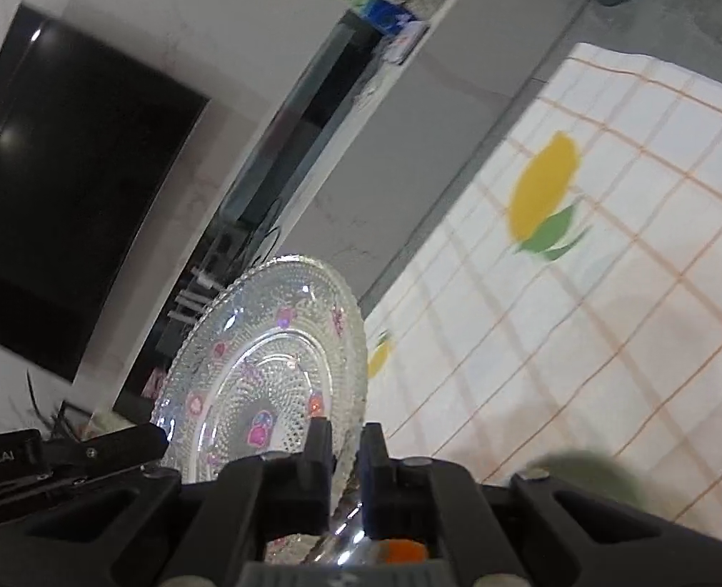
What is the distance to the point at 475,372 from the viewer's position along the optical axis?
0.356m

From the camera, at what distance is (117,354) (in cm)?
194.2

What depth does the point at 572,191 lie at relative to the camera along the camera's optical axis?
35.0cm

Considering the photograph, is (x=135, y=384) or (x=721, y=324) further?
(x=135, y=384)

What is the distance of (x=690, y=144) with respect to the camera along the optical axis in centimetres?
26.7

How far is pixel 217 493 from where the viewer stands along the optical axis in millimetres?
81

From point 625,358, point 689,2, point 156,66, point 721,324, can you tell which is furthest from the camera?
point 156,66

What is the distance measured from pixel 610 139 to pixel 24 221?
5.788 feet

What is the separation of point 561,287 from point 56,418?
7.319 ft

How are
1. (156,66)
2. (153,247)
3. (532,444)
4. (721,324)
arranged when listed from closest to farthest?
(721,324)
(532,444)
(156,66)
(153,247)

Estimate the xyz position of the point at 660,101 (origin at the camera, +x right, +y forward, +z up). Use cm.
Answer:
(20.1, 30.3, 12.9)

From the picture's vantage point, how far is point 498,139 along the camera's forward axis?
54.00 inches

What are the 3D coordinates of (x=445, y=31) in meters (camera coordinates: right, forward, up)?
(0.226, 1.283, 0.688)

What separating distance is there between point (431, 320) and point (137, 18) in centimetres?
148.2

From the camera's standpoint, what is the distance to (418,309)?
461 millimetres

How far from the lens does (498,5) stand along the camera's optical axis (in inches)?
49.25

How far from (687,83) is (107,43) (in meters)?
1.517

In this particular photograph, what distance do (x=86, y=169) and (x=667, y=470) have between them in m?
1.688

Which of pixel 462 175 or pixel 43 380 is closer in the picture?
pixel 462 175

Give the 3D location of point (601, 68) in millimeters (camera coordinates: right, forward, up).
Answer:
(196, 378, 184)

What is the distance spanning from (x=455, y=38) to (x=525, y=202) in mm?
1092

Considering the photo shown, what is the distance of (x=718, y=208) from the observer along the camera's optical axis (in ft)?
0.768

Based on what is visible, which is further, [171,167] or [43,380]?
[43,380]
